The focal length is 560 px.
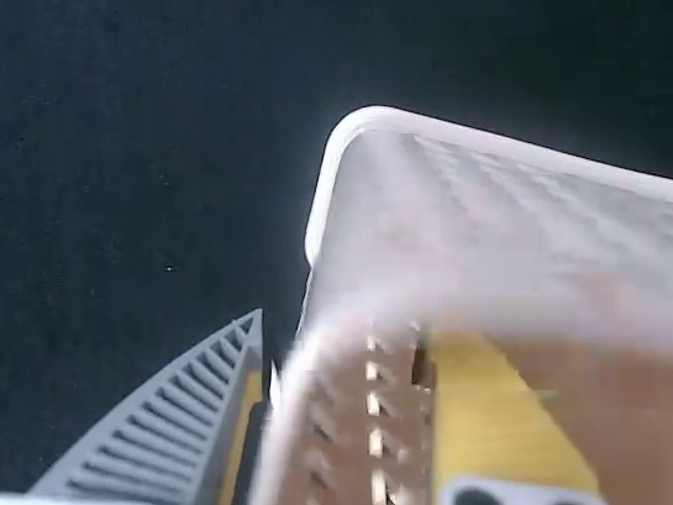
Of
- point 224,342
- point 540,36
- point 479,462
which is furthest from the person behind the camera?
point 540,36

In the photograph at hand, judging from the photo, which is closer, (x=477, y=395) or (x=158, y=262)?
(x=477, y=395)

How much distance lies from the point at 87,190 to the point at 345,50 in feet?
0.39

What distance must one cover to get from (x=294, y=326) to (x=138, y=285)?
66 millimetres

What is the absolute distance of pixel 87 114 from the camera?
226mm

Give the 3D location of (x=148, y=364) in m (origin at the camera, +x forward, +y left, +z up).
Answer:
(0.233, 0.078, -0.047)

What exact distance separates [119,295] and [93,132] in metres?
0.07

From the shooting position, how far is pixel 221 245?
0.23 metres

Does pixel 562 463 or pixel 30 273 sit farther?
pixel 30 273

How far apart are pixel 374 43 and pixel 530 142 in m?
0.07

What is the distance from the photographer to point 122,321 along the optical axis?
232 mm

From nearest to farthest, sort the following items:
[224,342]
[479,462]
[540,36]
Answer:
[479,462], [224,342], [540,36]

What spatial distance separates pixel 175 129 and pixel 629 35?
184 millimetres

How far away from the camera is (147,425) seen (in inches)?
3.66

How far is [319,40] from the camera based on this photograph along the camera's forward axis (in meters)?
0.22

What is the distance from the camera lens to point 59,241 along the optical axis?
0.23 metres

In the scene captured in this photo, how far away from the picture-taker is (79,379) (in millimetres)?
234

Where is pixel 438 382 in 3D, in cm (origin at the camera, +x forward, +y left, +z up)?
(10.8, -2.0, -2.5)

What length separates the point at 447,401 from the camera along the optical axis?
102mm

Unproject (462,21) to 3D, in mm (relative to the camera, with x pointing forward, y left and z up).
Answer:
(223, -50, 91)

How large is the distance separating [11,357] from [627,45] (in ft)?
0.92

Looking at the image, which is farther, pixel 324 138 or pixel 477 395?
pixel 324 138

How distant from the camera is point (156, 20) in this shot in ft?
0.73
